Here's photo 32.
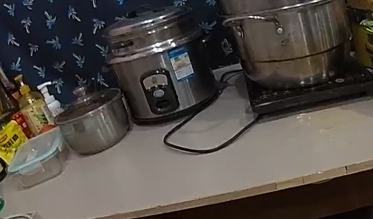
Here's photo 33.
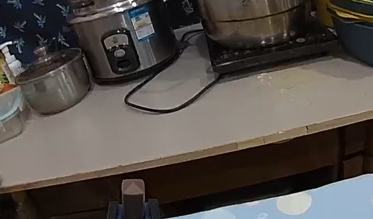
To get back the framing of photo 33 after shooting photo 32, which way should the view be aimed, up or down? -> Down
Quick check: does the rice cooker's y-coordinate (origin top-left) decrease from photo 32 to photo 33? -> Yes
